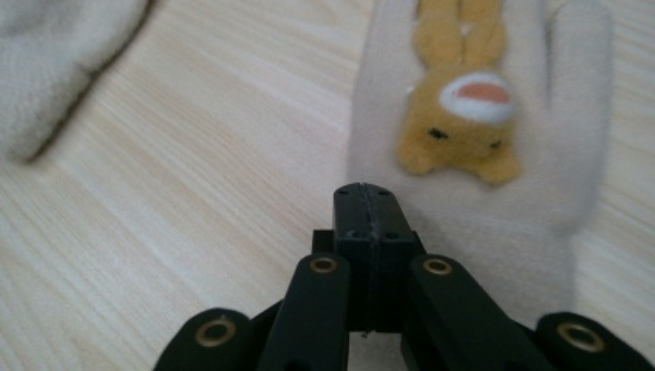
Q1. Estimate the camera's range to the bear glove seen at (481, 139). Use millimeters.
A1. Roughly 109 millimeters.

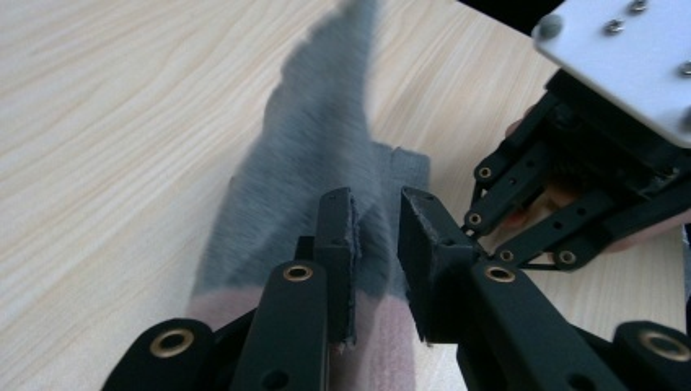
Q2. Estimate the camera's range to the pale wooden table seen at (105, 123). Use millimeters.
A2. Roughly 203 millimeters.

